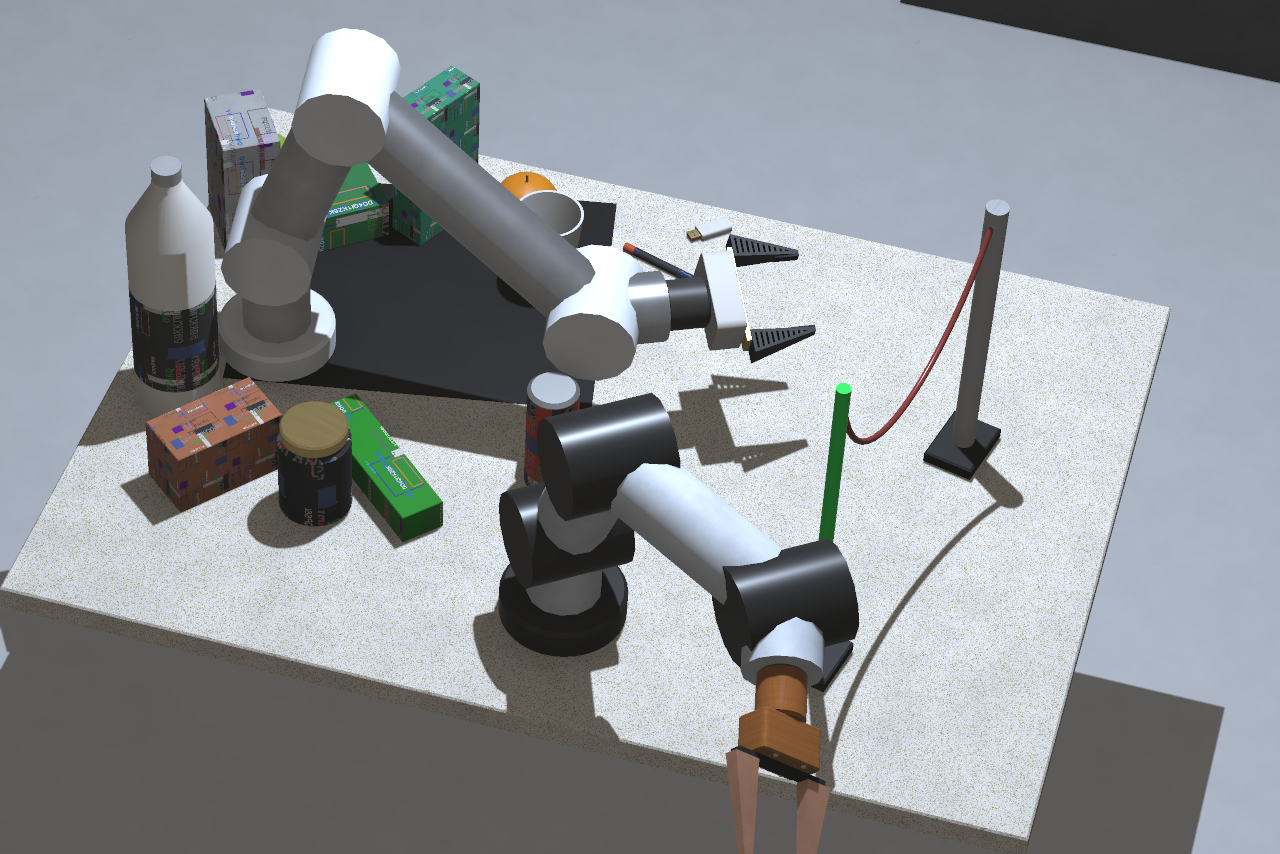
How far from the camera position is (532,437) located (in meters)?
3.904

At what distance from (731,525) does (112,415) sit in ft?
2.641

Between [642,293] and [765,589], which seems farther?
[642,293]

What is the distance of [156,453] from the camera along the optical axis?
12.826ft

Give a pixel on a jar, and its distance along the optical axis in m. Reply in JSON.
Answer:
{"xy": [314, 464], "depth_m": 3.843}

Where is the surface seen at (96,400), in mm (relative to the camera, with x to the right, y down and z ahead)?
(-689, -34, 4916)

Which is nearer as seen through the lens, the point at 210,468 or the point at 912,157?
the point at 210,468

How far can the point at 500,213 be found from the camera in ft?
12.644

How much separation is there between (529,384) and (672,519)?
1.353 feet

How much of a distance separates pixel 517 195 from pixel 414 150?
36.9cm

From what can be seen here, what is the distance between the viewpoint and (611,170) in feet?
17.293

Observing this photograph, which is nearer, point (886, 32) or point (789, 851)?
point (789, 851)

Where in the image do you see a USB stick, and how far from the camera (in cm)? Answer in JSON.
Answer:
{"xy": [710, 229], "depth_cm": 424.0}

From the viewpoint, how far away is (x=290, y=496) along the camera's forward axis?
3886 mm

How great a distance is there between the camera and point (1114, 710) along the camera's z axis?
15.185 feet

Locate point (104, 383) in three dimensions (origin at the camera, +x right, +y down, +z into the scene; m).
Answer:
(-0.682, -0.055, 4.938)

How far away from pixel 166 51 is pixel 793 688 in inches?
87.60

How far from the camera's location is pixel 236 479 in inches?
155.02

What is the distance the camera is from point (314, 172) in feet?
12.705
